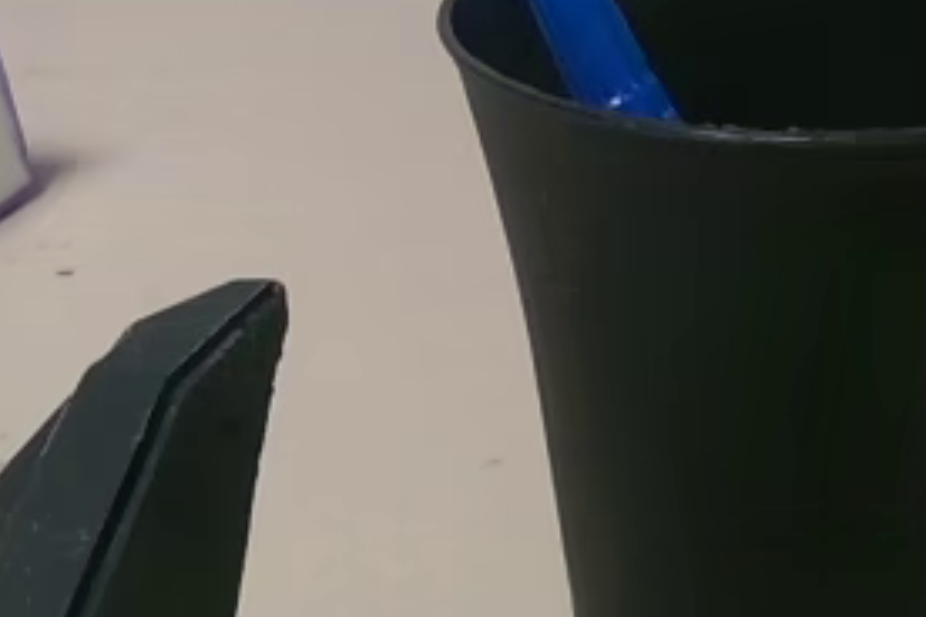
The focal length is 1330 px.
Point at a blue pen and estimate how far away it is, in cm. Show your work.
Location: (592, 35)
Edges: (555, 66), (629, 26)
Size in the image = √((629 - 555)² + (66 - 26)²) = 84 px
Actual size ≈ 1.1 cm
Depth = focal length × actual size / size in the image = 1330 × 1.1 / 84 = 17.4 cm
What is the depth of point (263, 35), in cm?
51.0
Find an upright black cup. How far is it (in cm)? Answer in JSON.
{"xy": [810, 387], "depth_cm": 13.4}
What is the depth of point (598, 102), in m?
0.17
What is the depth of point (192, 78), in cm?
47.4
